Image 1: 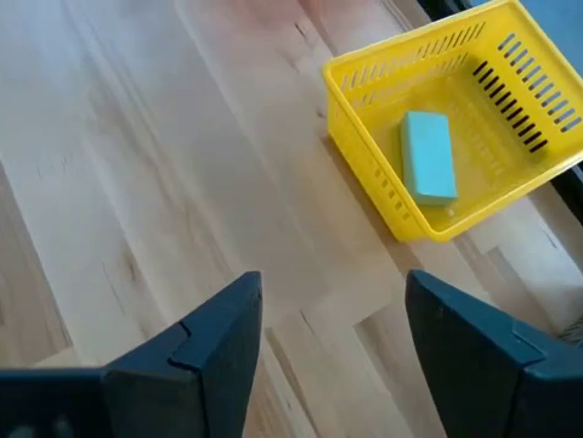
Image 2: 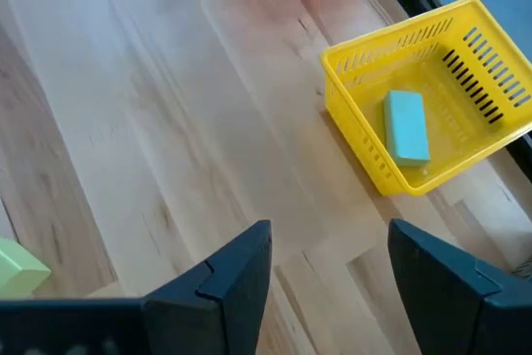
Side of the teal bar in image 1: right.
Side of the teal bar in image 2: right.
